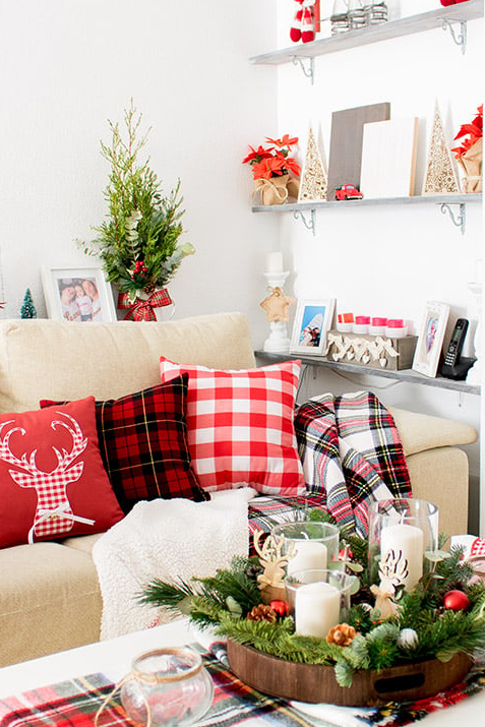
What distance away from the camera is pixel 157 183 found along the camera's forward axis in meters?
3.64

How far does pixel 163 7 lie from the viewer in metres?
3.62

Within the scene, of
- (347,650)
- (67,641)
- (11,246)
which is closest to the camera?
(347,650)

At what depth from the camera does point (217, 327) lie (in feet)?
10.2

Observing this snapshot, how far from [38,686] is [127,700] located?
21 centimetres

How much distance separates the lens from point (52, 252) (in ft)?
11.3

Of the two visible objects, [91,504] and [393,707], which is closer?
[393,707]

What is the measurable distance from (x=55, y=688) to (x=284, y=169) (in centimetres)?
267

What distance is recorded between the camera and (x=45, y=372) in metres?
2.75

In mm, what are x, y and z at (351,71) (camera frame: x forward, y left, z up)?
(3606, -380, 1016)

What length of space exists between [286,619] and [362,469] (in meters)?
1.38

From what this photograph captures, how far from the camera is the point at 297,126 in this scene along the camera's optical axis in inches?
152

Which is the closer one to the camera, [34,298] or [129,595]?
[129,595]

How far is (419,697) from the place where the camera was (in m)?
1.32

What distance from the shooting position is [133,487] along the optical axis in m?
2.59

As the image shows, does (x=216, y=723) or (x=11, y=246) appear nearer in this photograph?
(x=216, y=723)

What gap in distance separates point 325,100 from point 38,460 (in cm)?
193

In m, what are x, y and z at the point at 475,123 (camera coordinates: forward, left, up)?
(2.97, -0.67, 0.69)

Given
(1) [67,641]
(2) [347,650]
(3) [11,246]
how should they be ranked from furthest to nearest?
(3) [11,246] → (1) [67,641] → (2) [347,650]

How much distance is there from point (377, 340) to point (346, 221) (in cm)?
56

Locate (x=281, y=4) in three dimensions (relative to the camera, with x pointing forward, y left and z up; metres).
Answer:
(3.89, -0.15, 1.34)

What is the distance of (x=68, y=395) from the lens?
2.75 meters

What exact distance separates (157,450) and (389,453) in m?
0.63
